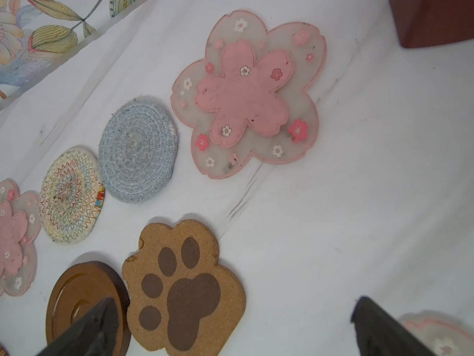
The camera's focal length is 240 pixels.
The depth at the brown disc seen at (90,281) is 248 mm.
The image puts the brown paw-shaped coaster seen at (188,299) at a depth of 211 mm.
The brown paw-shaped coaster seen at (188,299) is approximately 120 mm in width.
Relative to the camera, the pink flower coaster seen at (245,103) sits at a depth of 224 mm.
